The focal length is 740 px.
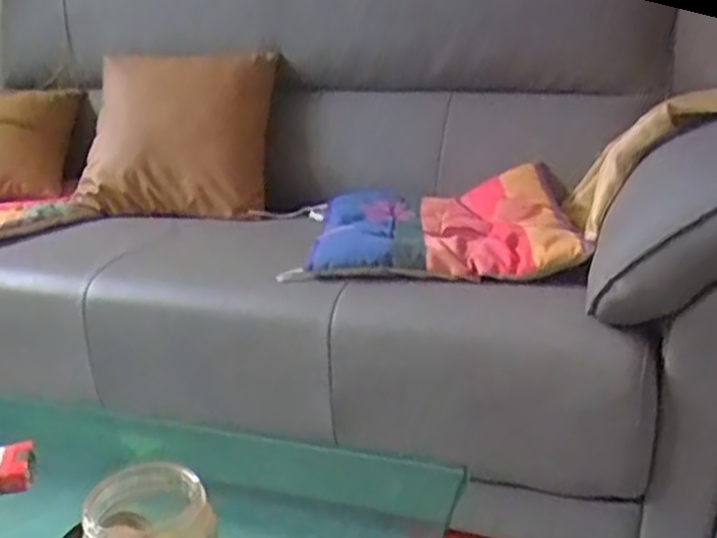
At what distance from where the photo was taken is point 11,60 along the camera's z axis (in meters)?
1.697

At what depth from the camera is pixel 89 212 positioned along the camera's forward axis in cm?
138.0

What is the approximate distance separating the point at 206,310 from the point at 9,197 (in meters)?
0.626

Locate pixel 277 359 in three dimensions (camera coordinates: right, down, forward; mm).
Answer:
(-112, 125, 1022)

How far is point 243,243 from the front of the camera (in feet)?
4.380

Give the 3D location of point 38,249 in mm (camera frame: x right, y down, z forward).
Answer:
(-551, -33, 1262)

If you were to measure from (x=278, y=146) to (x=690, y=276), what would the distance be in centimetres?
81.1

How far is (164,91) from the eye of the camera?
4.379 feet

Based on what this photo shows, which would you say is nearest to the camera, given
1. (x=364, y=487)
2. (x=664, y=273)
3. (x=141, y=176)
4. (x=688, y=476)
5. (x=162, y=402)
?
(x=364, y=487)

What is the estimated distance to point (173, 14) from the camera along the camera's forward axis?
1.467 m

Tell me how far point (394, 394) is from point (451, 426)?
0.090 metres

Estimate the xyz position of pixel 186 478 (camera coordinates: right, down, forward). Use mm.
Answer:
(-93, 113, 397)

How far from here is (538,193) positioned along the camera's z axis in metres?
1.218

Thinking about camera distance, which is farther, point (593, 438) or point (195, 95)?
point (195, 95)

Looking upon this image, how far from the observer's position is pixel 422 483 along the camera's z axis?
69.6 centimetres

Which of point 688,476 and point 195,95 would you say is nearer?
point 688,476

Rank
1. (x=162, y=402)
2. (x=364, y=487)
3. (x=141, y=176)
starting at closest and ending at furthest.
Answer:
(x=364, y=487) → (x=162, y=402) → (x=141, y=176)

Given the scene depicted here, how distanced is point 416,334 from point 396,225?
25.6 cm

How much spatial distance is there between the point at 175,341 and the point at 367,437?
1.006 feet

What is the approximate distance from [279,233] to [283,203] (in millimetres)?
194

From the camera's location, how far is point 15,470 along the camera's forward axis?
63.9cm

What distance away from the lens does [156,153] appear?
135.2cm
